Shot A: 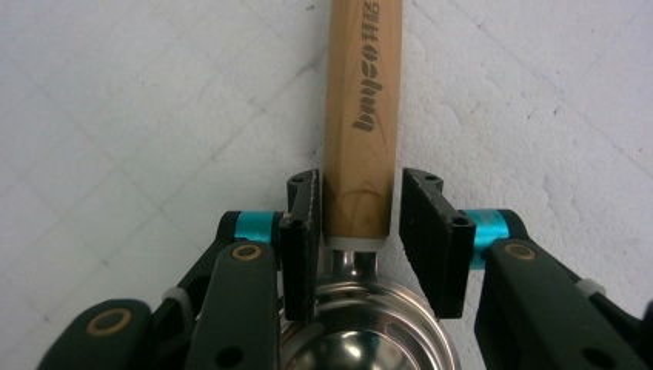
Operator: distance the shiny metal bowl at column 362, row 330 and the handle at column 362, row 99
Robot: 0.059 metres
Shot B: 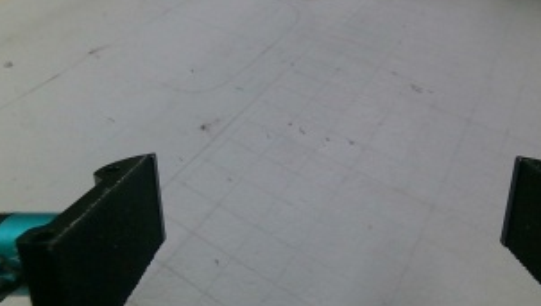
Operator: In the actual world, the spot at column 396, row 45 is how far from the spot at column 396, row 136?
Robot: 0.103 metres
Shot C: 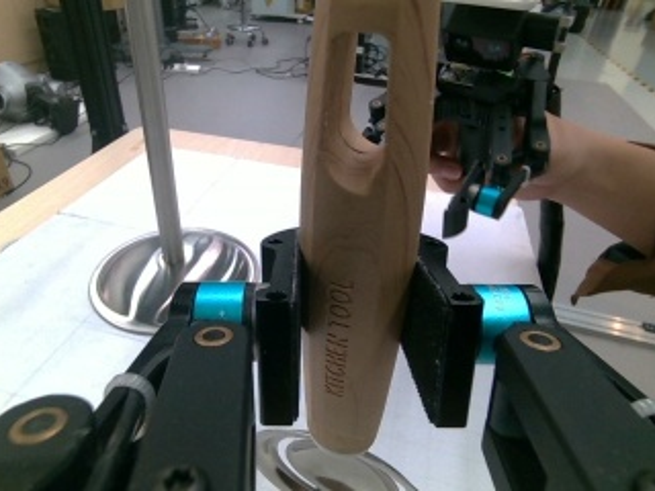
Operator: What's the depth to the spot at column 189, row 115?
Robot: 2.379 metres
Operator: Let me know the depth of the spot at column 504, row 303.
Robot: 0.081 metres
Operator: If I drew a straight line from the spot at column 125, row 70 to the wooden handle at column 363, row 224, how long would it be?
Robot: 3.479 metres
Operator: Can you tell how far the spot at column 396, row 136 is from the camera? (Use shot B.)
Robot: 0.238 metres
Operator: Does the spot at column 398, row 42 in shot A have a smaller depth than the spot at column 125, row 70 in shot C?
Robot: yes
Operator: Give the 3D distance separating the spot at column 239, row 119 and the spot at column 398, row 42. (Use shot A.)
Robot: 0.058 metres
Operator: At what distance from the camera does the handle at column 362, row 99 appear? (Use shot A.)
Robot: 0.083 metres
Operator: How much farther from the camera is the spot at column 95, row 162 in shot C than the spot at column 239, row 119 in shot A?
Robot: 0.484 metres
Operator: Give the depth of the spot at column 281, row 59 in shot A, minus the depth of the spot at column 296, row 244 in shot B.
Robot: -0.071 metres
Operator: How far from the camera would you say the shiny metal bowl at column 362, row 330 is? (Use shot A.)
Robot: 0.086 metres
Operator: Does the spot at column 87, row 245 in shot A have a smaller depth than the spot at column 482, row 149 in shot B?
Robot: yes
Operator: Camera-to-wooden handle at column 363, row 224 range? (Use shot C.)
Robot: 0.085 metres
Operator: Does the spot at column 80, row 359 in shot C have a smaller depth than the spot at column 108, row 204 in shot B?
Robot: no
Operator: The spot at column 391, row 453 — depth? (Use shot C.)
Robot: 0.285 metres
